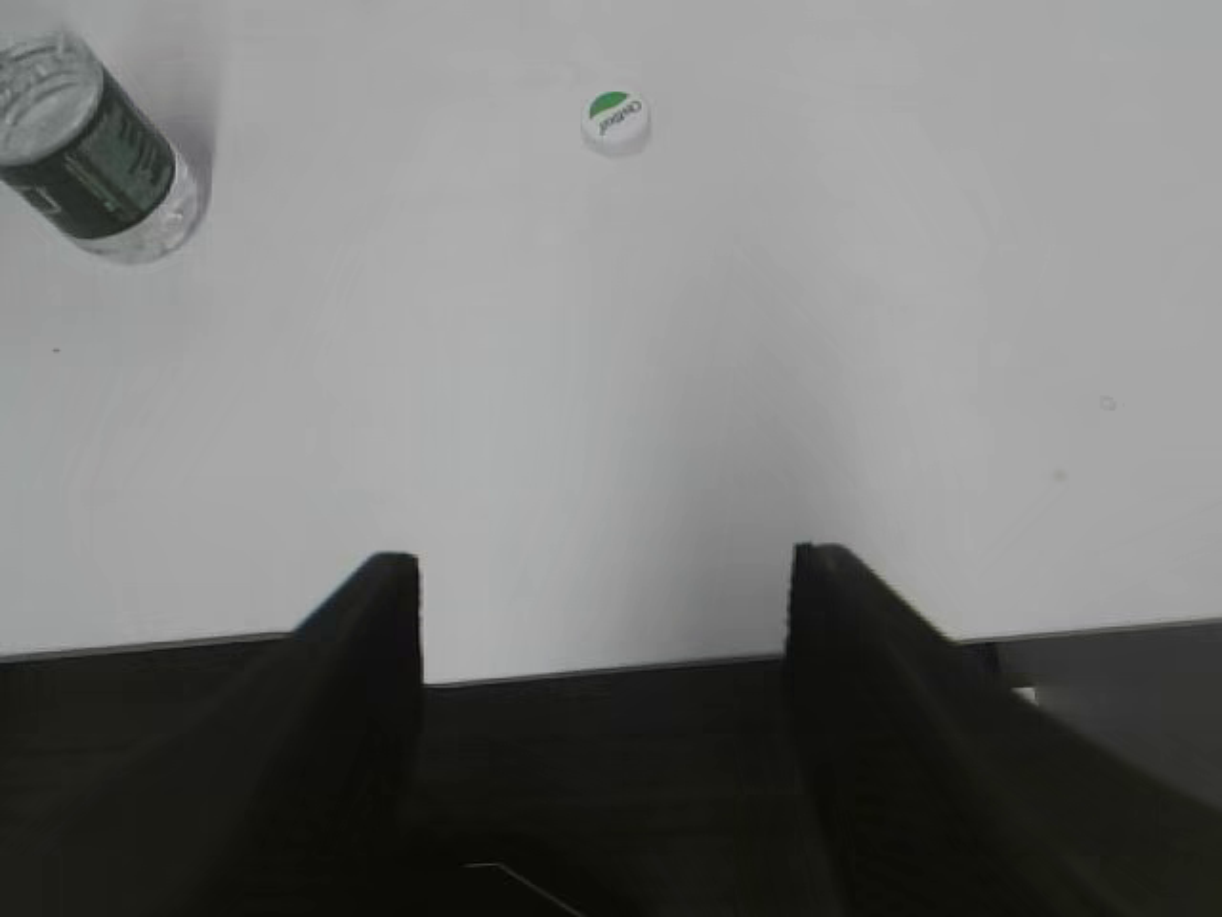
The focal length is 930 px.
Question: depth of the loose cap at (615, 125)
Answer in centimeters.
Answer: 42.4 cm

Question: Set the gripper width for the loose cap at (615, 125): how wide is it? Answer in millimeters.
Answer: 31 mm

